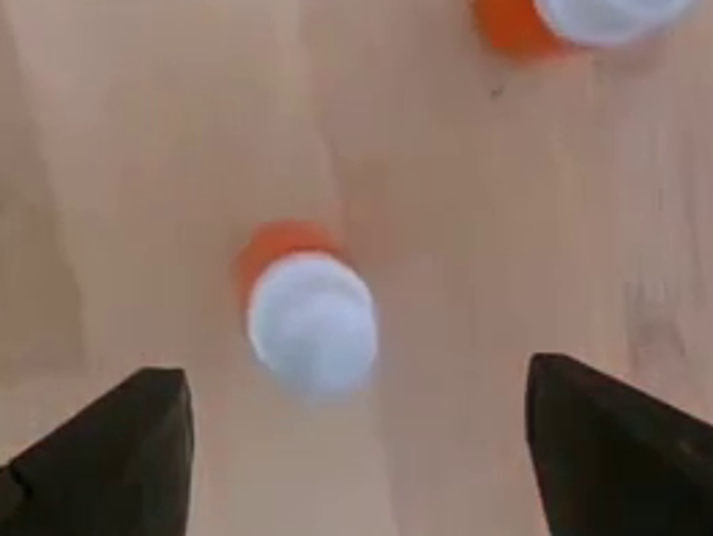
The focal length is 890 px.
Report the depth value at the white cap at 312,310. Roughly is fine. 0.11 m
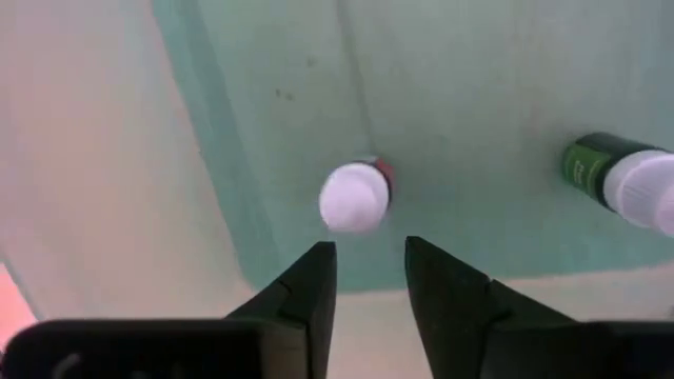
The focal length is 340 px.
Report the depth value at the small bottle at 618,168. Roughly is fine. 0.08 m
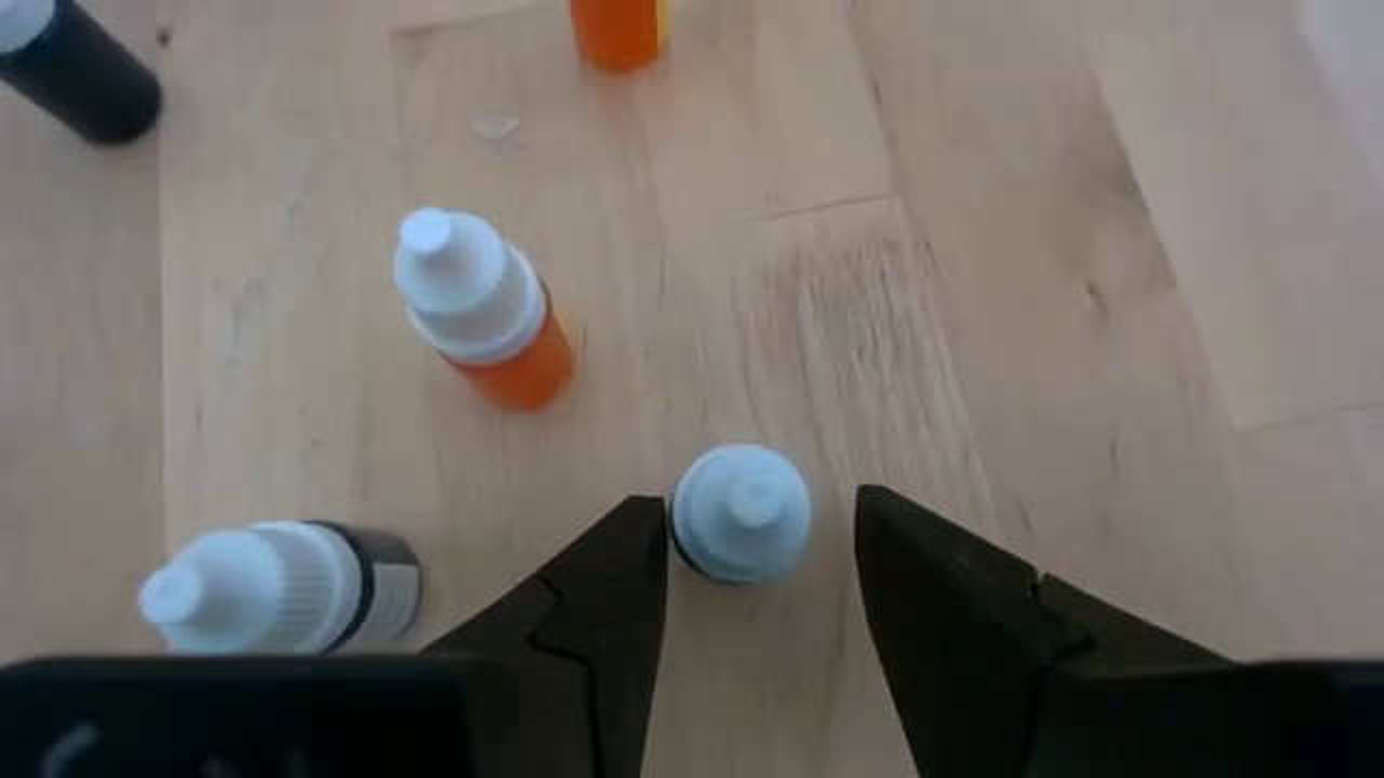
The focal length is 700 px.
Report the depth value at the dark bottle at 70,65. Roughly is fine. 0.12 m
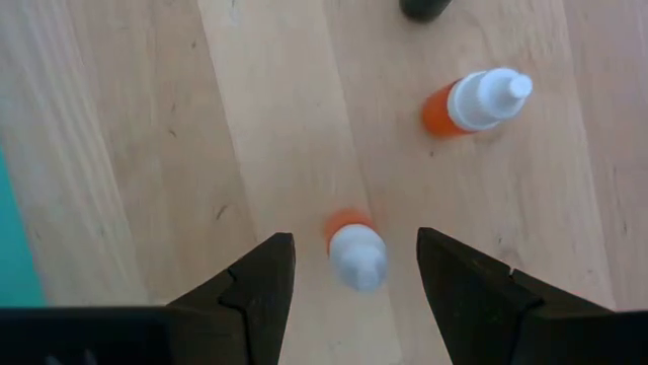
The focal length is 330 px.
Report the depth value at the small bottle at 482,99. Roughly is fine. 0.09 m
